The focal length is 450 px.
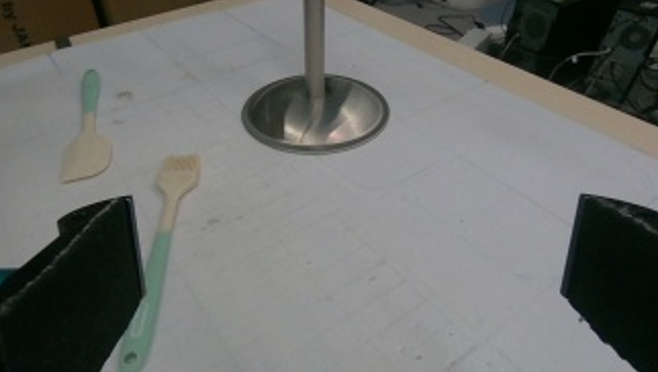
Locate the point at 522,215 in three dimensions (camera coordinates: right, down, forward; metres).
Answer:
(0.144, 0.022, 0.340)

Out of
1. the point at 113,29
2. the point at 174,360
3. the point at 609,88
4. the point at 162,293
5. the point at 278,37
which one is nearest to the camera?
the point at 174,360

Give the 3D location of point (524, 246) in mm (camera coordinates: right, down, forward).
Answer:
(136, 42, 317)

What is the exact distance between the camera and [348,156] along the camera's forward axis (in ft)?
1.296

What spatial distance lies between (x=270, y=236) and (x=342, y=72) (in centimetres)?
26.1

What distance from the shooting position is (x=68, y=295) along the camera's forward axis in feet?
0.206

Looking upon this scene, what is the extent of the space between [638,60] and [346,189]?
1.599 m

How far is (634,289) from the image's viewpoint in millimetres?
73

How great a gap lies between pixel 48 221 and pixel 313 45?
26.5 cm

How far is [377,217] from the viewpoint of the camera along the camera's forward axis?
33.8cm

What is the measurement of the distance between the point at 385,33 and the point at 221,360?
482mm

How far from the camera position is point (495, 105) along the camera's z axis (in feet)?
1.510

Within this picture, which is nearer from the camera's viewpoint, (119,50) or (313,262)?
(313,262)

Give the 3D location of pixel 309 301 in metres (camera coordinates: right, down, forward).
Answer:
(-0.013, 0.073, 0.280)

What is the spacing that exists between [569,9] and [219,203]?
1540 mm

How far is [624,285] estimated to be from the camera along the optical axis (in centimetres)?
7.4

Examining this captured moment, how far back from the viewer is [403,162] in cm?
38.8

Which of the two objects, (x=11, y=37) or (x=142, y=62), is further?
(x=11, y=37)

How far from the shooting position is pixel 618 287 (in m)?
0.076

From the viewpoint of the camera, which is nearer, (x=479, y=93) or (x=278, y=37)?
(x=479, y=93)

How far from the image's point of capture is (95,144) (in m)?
0.407

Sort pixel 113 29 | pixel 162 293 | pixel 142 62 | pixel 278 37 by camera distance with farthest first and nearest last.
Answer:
1. pixel 113 29
2. pixel 278 37
3. pixel 142 62
4. pixel 162 293

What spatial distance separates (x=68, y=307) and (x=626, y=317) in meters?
0.088
